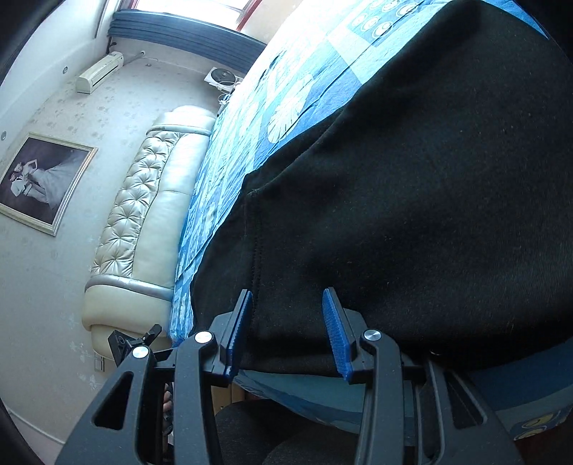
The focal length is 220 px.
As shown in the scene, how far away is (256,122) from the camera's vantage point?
0.428 metres

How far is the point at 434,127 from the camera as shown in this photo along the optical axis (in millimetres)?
74

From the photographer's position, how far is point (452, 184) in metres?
0.065

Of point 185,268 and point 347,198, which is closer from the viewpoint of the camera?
point 347,198

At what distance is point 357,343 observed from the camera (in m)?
0.073

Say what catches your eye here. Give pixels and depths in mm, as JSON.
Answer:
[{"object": "padded cream headboard", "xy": [150, 214], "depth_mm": 1095}, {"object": "pants", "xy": [429, 178], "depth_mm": 74}]

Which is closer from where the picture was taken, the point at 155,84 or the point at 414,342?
the point at 414,342

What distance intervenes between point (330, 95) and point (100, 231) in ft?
5.250

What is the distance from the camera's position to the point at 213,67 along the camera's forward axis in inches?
77.10

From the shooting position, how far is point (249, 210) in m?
0.193

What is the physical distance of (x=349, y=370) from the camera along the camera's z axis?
0.063 metres

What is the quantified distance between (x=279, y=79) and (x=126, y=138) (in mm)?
1788

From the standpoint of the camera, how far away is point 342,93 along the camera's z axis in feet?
0.563

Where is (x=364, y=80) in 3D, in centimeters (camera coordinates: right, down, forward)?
(6.6, -14.0, 14.7)

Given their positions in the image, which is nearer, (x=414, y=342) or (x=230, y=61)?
(x=414, y=342)

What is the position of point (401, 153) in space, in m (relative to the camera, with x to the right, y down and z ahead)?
(0.054, -0.041, 0.089)

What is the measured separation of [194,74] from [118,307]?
2.864 m

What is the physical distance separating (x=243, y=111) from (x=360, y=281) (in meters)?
0.752
